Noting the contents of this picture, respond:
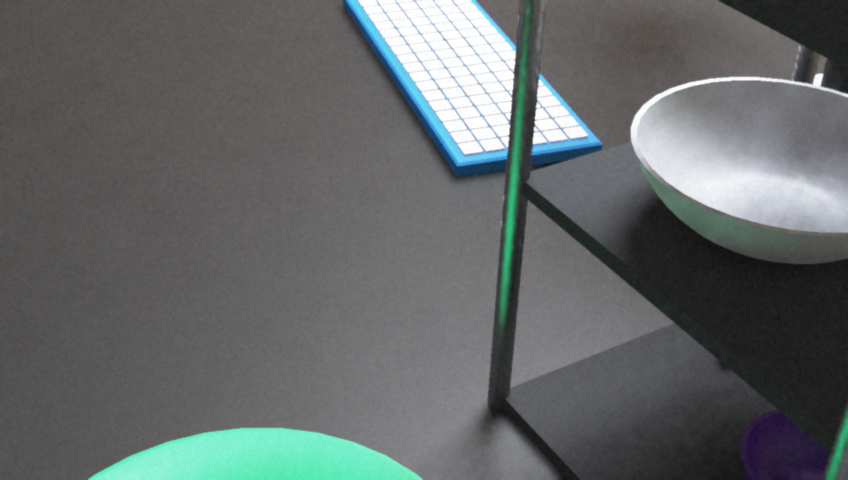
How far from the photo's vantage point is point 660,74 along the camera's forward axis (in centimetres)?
112.7

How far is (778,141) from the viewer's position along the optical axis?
2.135 feet

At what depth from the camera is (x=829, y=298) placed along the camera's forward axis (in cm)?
56.1

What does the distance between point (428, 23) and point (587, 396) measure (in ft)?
1.777

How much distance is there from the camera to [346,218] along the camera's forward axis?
0.909m

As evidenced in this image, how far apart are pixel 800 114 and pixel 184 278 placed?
436 mm

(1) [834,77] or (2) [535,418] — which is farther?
(1) [834,77]

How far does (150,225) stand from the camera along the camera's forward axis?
893 millimetres

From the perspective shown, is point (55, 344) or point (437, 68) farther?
point (437, 68)

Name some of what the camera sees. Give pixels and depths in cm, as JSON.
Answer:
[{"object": "keyboard", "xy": [464, 82], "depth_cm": 106.5}]

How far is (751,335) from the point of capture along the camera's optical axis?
0.537 meters

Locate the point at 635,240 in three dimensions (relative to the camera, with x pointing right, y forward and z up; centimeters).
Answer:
(10.8, 59.7, 0.0)

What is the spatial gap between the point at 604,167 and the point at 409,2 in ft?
1.980

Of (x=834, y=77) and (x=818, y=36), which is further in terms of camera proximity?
(x=834, y=77)

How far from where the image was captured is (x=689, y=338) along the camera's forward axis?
0.785m

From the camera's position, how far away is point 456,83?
106.9cm

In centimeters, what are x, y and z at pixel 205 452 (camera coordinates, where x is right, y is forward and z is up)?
(-12.6, 67.5, -12.2)

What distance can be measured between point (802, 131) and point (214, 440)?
37.6 centimetres
